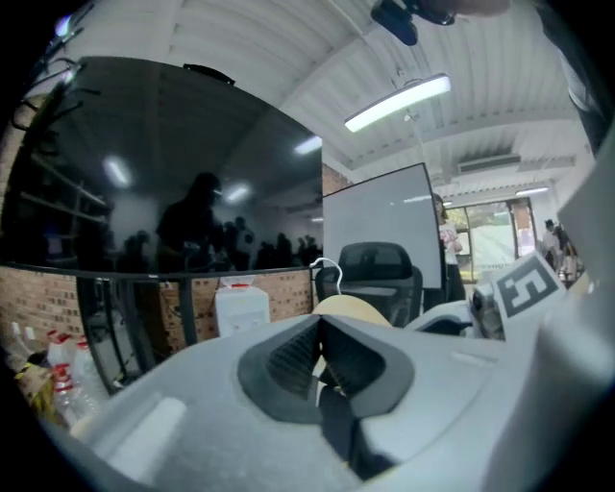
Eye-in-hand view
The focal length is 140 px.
Q: I want to know how far the surface at (218, 303) is from the camera. In centimetres, please. Digits only.
A: 62.7
Q: How far is the surface at (258, 193) away from the surface at (198, 158) (centimetres)? Digits only.
A: 20.5
Q: What distance separates the surface at (258, 193) from the camera (centimetres)? Digits only.
A: 42.9
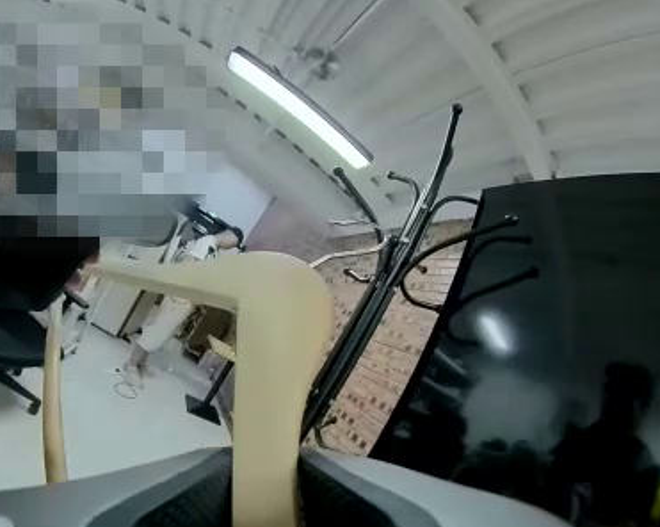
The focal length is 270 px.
Q: I want to know how far the surface at (287, 139) is from the camera. In centimetres, please. Digits only.
A: 250.3
Q: How far is the surface at (267, 121) away from the surface at (417, 162) (centimetres)? Digits only.
A: 135.7
Q: What distance separates the surface at (417, 162) from the camera (centimetres)? Digits only.
A: 211.1
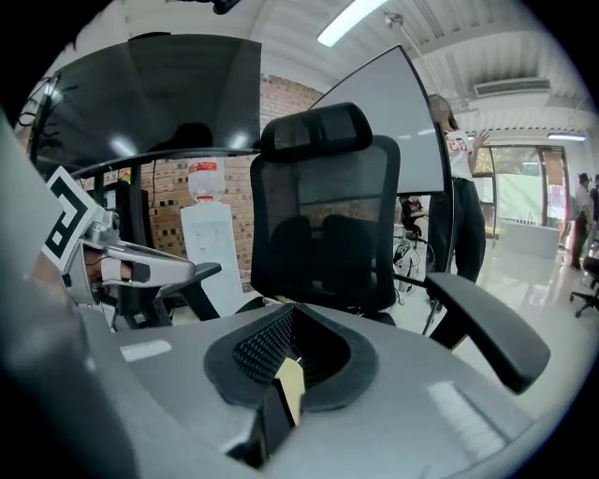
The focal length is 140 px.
Q: I want to know how far the surface at (308, 105) is from the camera. In centimetres, please. Digits only.
A: 132.3
Q: How far is the surface at (292, 137) away from the surface at (235, 195) (centimetres)? Digits only.
A: 89.6
Q: What distance separates the surface at (195, 163) from the camera (centimetres)? Digits only.
A: 68.1
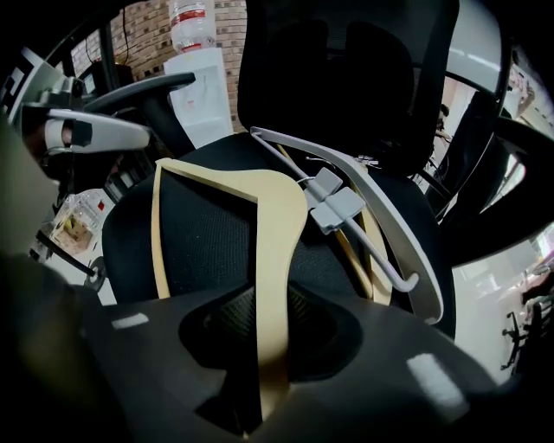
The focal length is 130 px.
Q: I want to know how far the surface at (241, 179) is from the camera. In centimetres, please. Digits only.
A: 14.0
Q: How far is the surface at (255, 173) away from the surface at (389, 189) (centimetres)? Digits only.
A: 22.3
Q: What distance separates the surface at (368, 157) from the camera (centimetres)? Digits only.
A: 24.2
